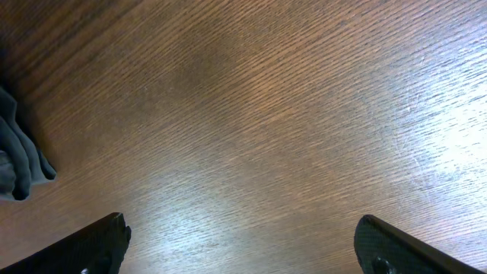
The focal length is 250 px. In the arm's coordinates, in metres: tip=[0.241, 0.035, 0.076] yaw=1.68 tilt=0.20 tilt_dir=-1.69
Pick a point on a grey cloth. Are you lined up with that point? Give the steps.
Grey cloth: at (26, 168)
Spot straight below the gripper: (266, 138)
Error right in the picture ≈ -0.218 m
Error up in the picture ≈ -0.044 m
Picture right, in the arm's axes = (cos(yaw), sin(yaw)) = (cos(1.68), sin(1.68)) = (-0.109, 0.994)
Picture up, in the arm's axes = (-sin(yaw), cos(yaw)) = (-0.994, -0.109)
Move = error right × picture right + error up × picture up = -0.218 × (-0.109, 0.994) + (-0.044) × (-0.994, -0.109) = (0.067, -0.212) m
Goal = tip + move = (0.241, 0.035) + (0.067, -0.212) = (0.308, -0.177) m
Distance to move = √(0.067² + (-0.212)²) = 0.222 m
Lined up (within 0.02 m)? 0.222 ≥ 0.02, so no
